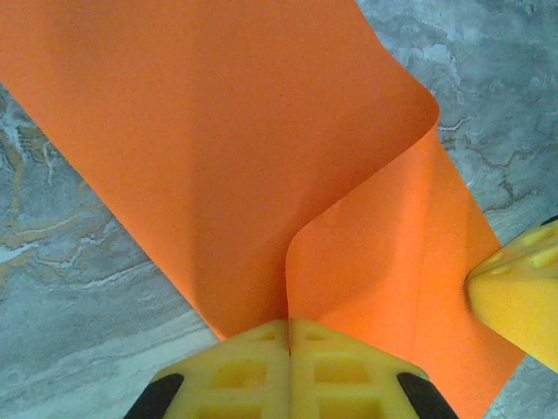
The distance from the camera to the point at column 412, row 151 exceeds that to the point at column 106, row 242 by 31 millimetres.
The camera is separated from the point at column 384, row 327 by 109 millimetres.
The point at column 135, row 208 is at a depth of 87 millimetres.
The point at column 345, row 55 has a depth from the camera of 108 millimetres.
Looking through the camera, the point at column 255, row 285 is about 97 millimetres away.
